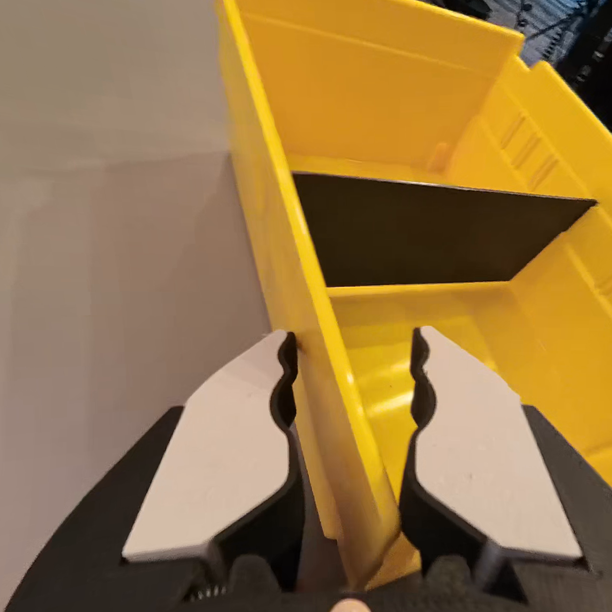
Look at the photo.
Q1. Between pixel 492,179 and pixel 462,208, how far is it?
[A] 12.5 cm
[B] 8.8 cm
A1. A

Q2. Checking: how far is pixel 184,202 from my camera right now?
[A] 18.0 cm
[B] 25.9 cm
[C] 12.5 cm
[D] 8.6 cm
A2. B

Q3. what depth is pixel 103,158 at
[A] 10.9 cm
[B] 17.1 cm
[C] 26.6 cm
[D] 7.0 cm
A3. C

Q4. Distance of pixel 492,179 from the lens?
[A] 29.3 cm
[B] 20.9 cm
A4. A

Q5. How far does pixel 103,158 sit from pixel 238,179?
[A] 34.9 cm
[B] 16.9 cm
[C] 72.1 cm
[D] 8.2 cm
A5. D

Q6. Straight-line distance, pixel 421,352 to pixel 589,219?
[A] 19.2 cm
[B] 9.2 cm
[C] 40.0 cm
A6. A

